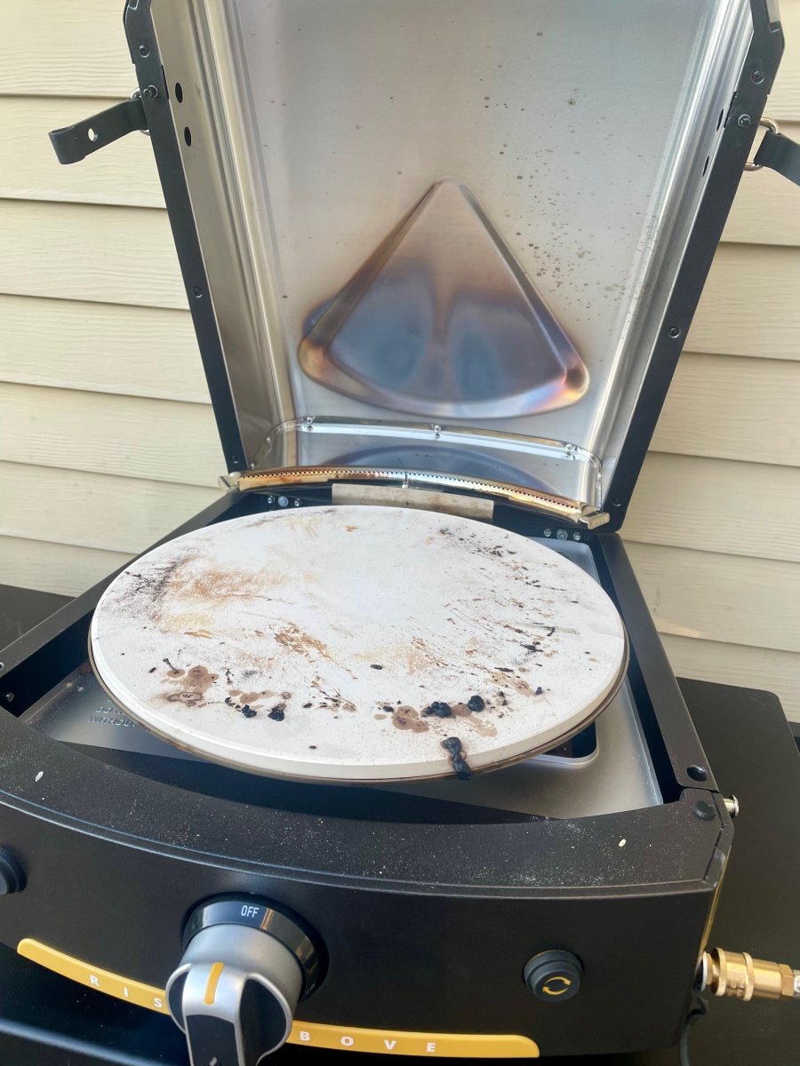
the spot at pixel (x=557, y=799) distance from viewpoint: 0.661 meters
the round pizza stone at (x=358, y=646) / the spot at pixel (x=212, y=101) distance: 0.531 meters
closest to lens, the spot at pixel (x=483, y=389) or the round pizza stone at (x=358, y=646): The round pizza stone at (x=358, y=646)
